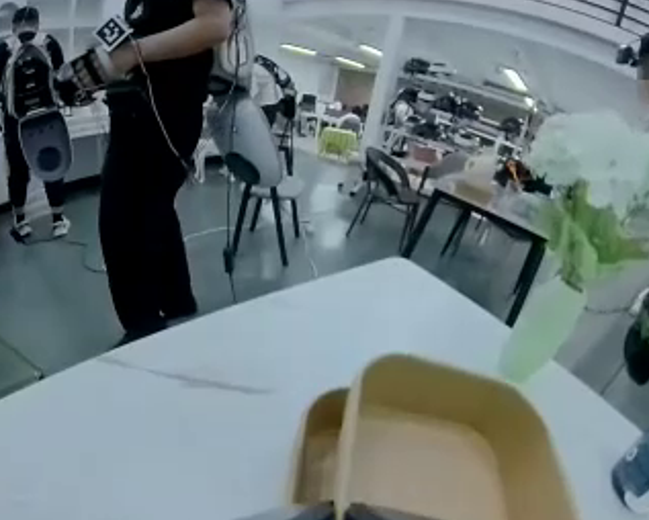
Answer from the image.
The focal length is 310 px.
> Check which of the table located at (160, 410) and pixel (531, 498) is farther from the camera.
table located at (160, 410)
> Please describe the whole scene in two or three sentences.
A white table with faint veining fills the foreground, holding yellowish-tan containers and a pale green vase of white flowers. Behind it, a person in black trousers stands with cables and a black-and-white marker near the wrist, and another figure is further back on the left. The room is a bright, busy workspace with chairs, a dark-legged table and cluttered shelves.
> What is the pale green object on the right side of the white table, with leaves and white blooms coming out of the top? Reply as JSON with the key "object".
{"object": "vase"}
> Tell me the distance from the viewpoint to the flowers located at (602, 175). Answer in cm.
15.9
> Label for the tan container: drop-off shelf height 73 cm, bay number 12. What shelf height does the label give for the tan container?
73 cm
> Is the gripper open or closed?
Can't tell; it's mostly out of view
